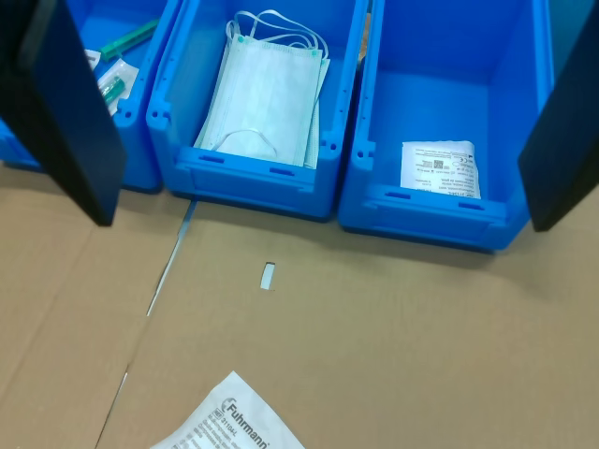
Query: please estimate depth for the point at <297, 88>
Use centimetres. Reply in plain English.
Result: The camera sees the point at <297, 88> at a depth of 58.1 cm.
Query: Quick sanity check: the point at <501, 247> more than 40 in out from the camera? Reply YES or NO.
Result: NO
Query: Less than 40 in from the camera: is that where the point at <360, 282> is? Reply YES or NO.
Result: YES
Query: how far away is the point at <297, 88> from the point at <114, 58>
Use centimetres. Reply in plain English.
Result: As the crow flies, the point at <114, 58> to the point at <297, 88> is 19.3 cm.
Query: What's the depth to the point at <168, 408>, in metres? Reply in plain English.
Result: The distance from the camera to the point at <168, 408> is 0.406 m.
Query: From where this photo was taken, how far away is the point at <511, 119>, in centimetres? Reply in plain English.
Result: The z-distance from the camera to the point at <511, 119> is 51.4 cm.
